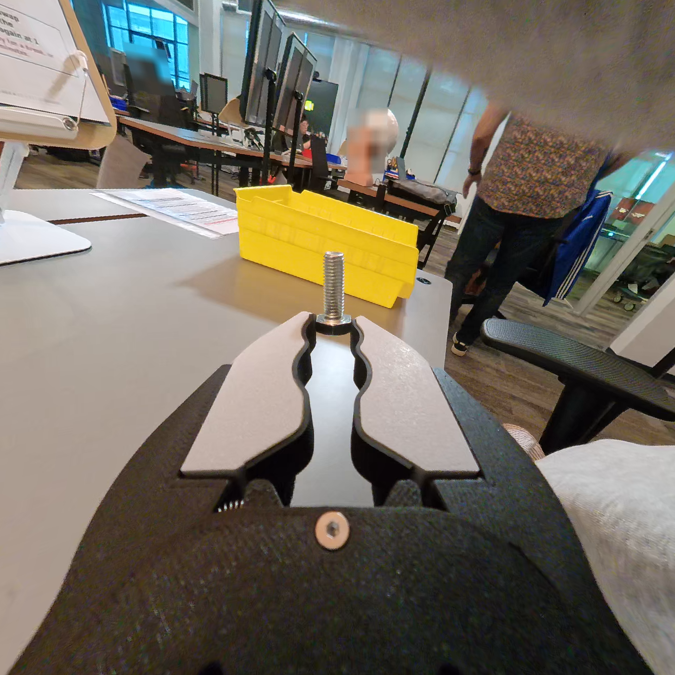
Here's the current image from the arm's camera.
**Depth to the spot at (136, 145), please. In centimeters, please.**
248.1 cm

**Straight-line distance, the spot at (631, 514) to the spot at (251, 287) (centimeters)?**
41.1 cm

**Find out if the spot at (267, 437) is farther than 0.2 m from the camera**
No

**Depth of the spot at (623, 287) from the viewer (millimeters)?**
4306 mm

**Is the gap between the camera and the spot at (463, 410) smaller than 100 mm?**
Yes

